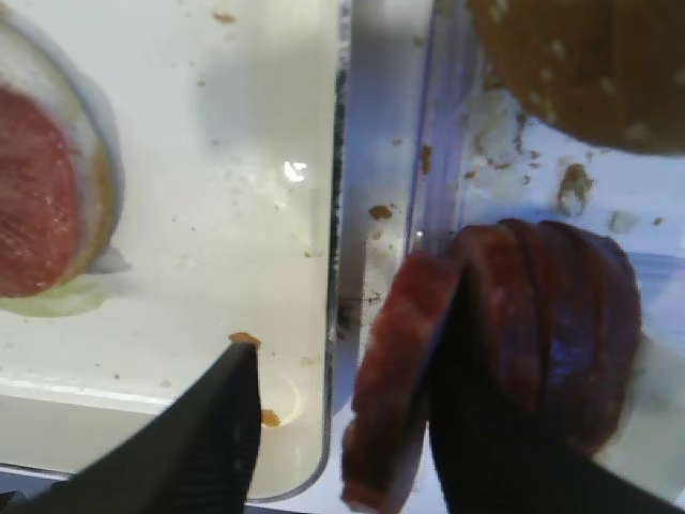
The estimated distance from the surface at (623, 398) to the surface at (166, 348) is 14.5 cm.
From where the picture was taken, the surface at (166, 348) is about 18.8 cm away.
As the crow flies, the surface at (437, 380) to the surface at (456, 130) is 7.1 cm.
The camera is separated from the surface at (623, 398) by 11.2 cm.
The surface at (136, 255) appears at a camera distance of 17.3 cm.
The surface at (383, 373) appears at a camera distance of 10.0 cm.
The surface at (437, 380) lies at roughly 10.8 cm from the camera.
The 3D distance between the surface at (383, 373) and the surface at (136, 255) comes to 10.7 cm.
